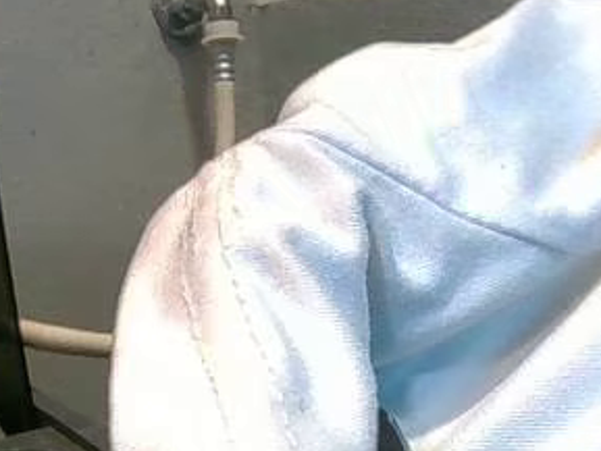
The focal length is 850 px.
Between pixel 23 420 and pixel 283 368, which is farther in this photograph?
pixel 23 420

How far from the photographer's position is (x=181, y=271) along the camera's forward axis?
91 millimetres

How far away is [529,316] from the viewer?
11.0cm

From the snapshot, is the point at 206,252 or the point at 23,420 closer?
the point at 206,252

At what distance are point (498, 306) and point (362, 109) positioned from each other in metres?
0.031

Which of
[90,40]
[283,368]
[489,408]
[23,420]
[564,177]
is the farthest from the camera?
[90,40]

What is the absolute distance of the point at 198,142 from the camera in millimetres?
802

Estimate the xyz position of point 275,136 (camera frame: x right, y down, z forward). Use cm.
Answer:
(-0.3, -1.1, 11.0)

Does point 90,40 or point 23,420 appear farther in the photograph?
point 90,40

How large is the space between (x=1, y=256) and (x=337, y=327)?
0.441m

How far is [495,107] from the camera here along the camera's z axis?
127mm

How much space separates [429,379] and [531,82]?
4.7cm

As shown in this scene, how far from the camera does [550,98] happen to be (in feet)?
0.429

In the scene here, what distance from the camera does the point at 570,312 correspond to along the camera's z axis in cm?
11.1

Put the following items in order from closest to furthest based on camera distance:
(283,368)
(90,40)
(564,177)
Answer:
1. (283,368)
2. (564,177)
3. (90,40)

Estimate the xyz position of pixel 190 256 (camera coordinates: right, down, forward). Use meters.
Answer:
(-0.012, 0.003, 0.091)

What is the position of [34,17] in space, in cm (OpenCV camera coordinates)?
(-21.7, -17.0, 68.6)

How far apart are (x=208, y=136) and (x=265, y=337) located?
73.9cm

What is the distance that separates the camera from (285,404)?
7.5cm

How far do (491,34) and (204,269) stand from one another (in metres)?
0.073

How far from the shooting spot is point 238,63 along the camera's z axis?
834 millimetres

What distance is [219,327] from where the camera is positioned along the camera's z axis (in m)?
0.080

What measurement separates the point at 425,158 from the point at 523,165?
0.058ft
